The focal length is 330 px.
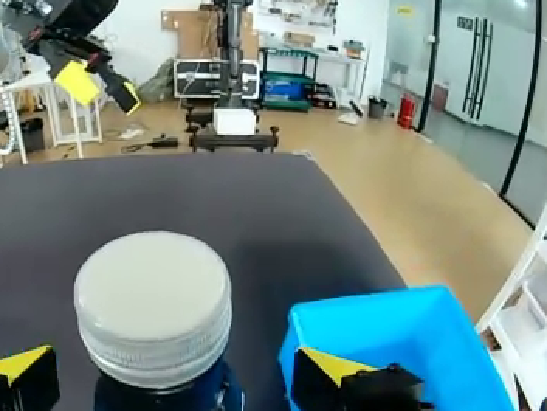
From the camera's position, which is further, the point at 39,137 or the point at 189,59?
the point at 189,59

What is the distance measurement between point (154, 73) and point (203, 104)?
99.5cm

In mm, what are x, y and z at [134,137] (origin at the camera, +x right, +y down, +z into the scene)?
(-1217, -637, 2711)

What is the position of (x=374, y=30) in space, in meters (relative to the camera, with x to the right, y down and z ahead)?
(1.660, -2.608, 4.292)

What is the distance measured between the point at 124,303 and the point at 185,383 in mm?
27

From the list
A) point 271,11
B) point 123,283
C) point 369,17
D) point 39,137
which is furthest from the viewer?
point 369,17

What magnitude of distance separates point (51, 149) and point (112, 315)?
3.004 m

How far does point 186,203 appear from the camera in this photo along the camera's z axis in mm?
468

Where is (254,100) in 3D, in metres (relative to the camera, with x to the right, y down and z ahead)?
(-0.173, -1.227, 3.701)

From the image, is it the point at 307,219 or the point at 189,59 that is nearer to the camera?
the point at 307,219

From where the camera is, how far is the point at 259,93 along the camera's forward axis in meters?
3.779

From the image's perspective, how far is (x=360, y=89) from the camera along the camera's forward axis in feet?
14.824

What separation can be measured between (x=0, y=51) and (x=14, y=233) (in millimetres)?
292

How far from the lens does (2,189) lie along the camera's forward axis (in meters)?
0.434

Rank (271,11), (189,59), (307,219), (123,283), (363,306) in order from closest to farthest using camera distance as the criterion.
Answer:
(123,283), (363,306), (307,219), (189,59), (271,11)

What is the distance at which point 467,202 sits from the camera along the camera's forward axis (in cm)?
253.0

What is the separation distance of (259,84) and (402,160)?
1831 mm

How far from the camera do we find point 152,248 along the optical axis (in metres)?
0.084

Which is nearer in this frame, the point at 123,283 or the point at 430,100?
the point at 123,283

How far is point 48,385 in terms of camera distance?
76 millimetres

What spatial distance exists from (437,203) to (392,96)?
2.830 meters

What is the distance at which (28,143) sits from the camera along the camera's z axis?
2.129 metres

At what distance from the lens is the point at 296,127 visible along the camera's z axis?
131.88 inches
